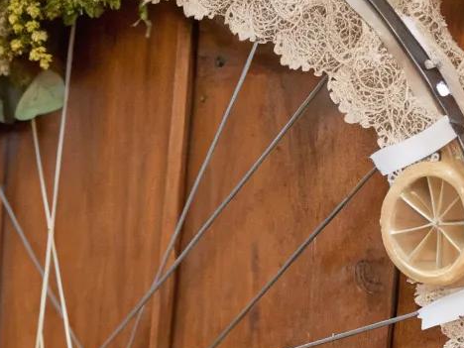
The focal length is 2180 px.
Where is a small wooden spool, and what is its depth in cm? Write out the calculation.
Location: (433, 224)
Endpoints: (425, 160), (441, 286)
Apparent size = √((441 − 425)² + (286 − 160)²) = 127 px
Real size ≈ 6.5 cm
Distance = focal length × real size / apparent size = 2180 × 6.5 / 127 = 111.6 cm
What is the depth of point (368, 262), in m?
1.180
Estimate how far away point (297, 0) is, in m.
1.179
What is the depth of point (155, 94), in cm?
129.2
